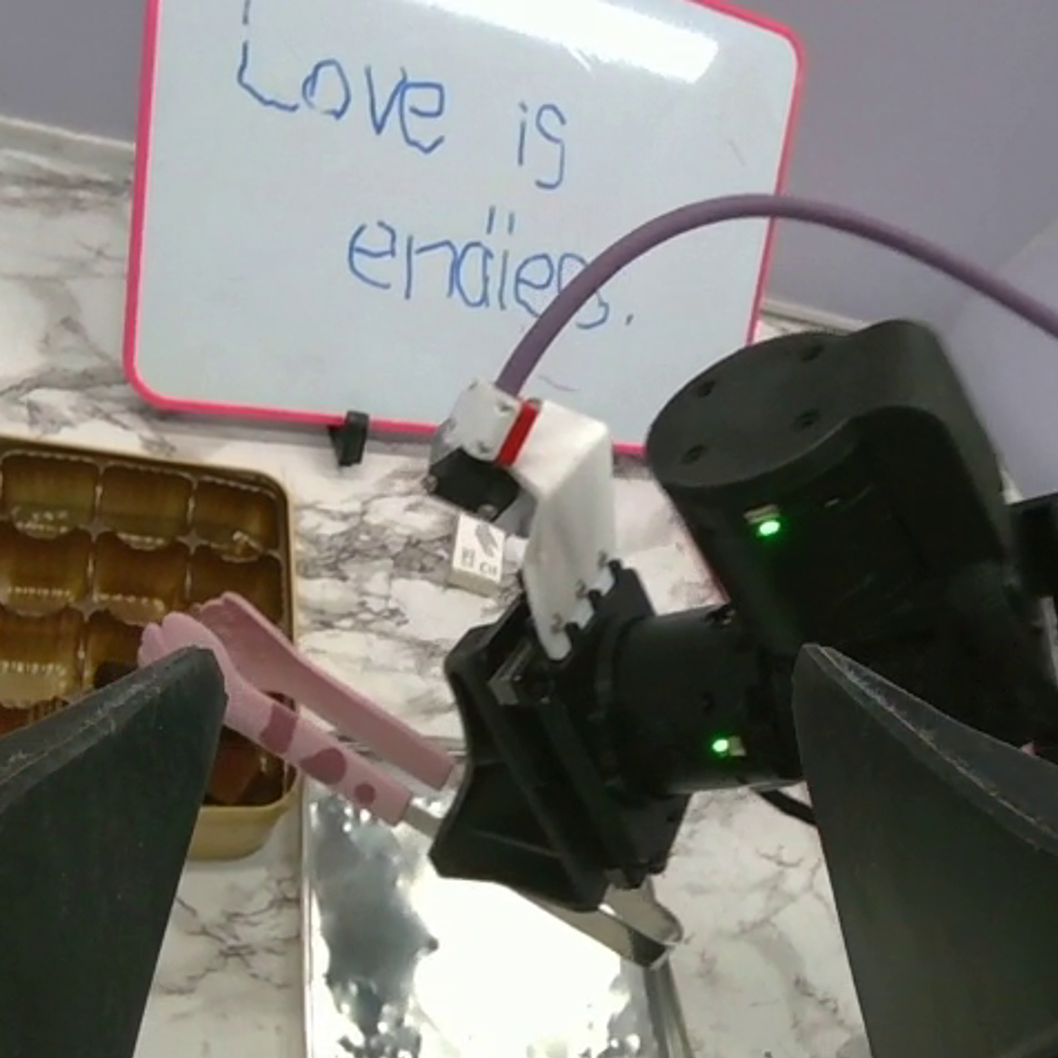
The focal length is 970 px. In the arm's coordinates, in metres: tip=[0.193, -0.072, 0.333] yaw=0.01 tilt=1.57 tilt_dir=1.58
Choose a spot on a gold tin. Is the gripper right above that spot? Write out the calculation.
Gold tin: at (34, 545)
Going straight down, the gripper lands: below the picture
Offset right in the picture ≈ -0.118 m
Offset up in the picture ≈ 0.198 m
Picture right, in the arm's axes = (cos(yaw), sin(yaw)) = (cos(0.01), sin(0.01)) = (1.000, 0.010)
Picture up, in the arm's axes = (-sin(yaw), cos(yaw)) = (-0.010, 1.000)
Move = offset right · picture right + offset up · picture up = -0.118 · (1.000, 0.010) + 0.198 · (-0.010, 1.000) = (-0.120, 0.197) m
Goal = tip + move = (0.193, -0.072) + (-0.120, 0.197) = (0.073, 0.125) m
Length of the move = √((-0.120)² + 0.197²) = 0.231 m
Lined up (within 0.02 m)? 0.231 ≥ 0.02, so no
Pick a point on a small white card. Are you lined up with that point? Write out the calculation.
Small white card: at (474, 567)
Going straight down, the gripper lands: below the picture
Offset right in the picture ≈ 0.103 m
Offset up in the picture ≈ 0.276 m
Picture right, in the arm's axes = (cos(yaw), sin(yaw)) = (cos(0.01), sin(0.01)) = (1.000, 0.010)
Picture up, in the arm's axes = (-sin(yaw), cos(yaw)) = (-0.010, 1.000)
Move = offset right · picture right + offset up · picture up = 0.103 · (1.000, 0.010) + 0.276 · (-0.010, 1.000) = (0.100, 0.277) m
Goal = tip + move = (0.193, -0.072) + (0.100, 0.277) = (0.293, 0.205) m
Length of the move = √(0.100² + 0.277²) = 0.294 m
Lined up (within 0.02 m)? 0.294 ≥ 0.02, so no
